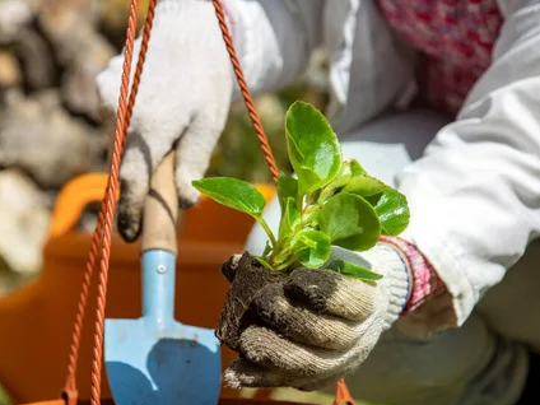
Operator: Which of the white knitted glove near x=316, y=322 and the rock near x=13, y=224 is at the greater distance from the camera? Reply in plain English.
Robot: The rock is the more distant one.
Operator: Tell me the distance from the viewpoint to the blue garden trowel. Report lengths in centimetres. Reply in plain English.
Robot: It's roughly 95.3 cm from the lens.
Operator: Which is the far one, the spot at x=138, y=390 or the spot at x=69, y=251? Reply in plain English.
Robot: Probably the spot at x=69, y=251.
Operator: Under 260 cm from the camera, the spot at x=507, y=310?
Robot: Yep
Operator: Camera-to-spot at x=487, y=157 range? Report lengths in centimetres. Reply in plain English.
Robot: Its depth is about 92.8 cm.
